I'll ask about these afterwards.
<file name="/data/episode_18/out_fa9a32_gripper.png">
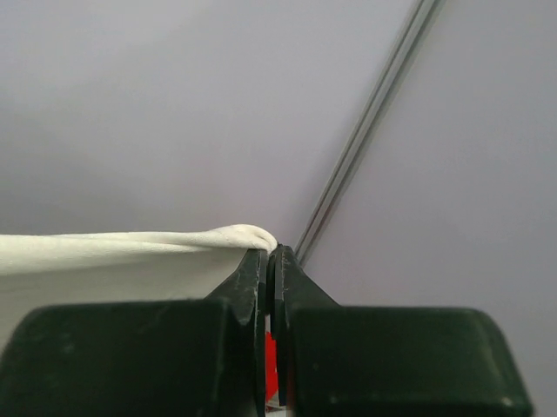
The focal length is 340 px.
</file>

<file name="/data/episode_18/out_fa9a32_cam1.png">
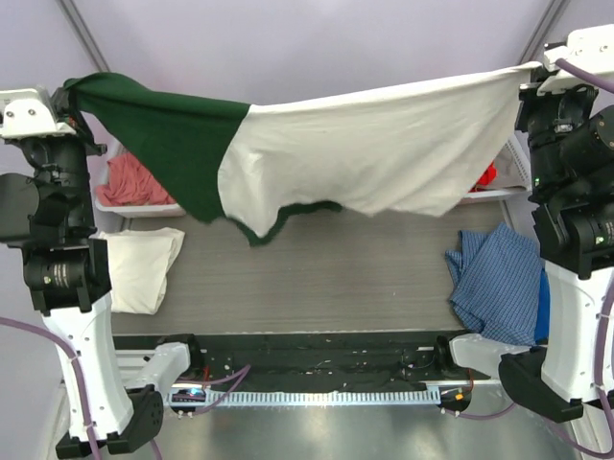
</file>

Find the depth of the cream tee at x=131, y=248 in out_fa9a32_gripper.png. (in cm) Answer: Its depth is about 14.7cm.
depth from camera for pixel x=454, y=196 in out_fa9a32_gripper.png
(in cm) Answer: Close to 45.9cm.
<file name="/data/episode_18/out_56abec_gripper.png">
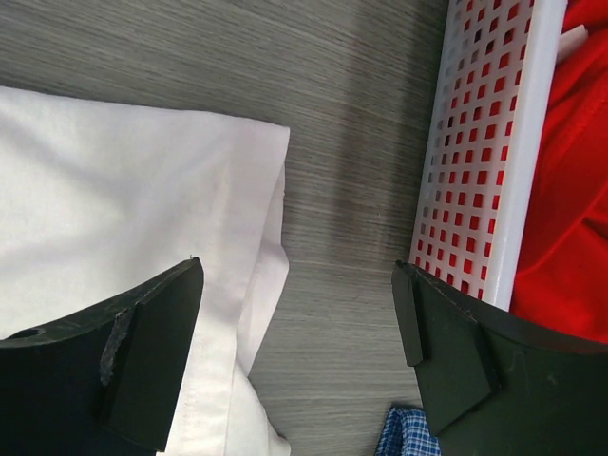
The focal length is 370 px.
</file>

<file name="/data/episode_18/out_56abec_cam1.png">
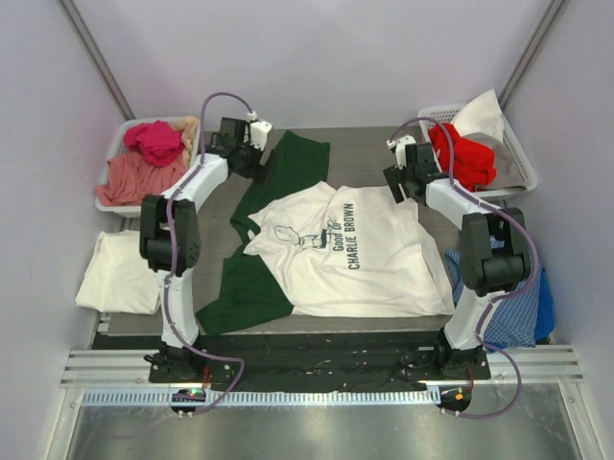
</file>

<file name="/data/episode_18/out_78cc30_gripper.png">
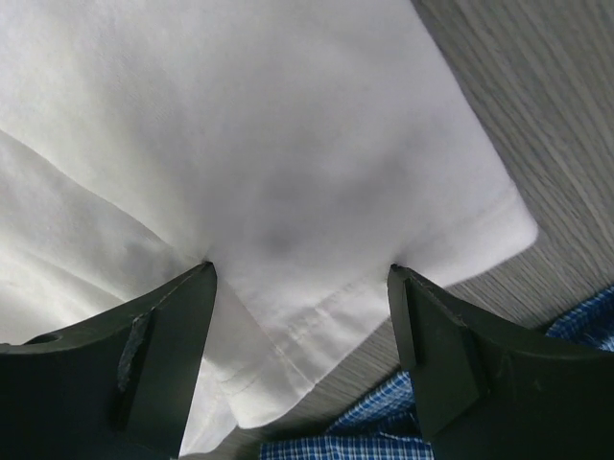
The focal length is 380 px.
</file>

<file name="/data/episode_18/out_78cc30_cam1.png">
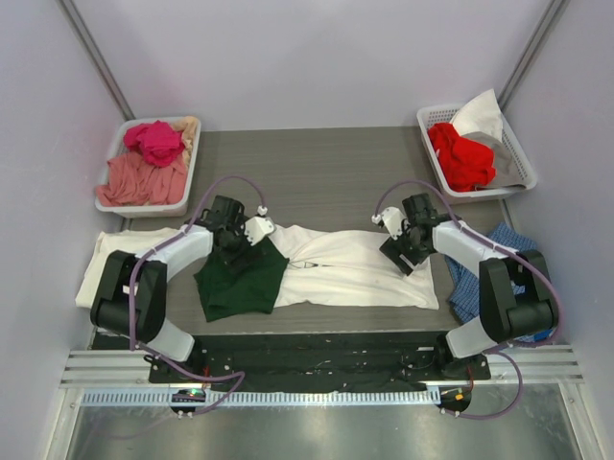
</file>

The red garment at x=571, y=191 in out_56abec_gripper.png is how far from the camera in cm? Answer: Around 15.4cm.
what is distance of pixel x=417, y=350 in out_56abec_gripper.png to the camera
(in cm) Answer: It's roughly 12.5cm from the lens.
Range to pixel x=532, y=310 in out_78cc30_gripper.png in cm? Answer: 20.4cm, roughly.
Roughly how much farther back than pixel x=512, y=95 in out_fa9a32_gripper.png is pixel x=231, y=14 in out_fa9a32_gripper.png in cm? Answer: 10.4cm, approximately.
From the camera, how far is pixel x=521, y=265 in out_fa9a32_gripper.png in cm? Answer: Pixel x=521, y=265 in out_fa9a32_gripper.png sits about 37.3cm away.
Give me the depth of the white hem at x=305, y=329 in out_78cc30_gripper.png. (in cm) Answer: 17.3cm, roughly.
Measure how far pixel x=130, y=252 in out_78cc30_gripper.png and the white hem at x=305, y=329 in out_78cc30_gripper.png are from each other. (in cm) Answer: It comes to 8.2cm.
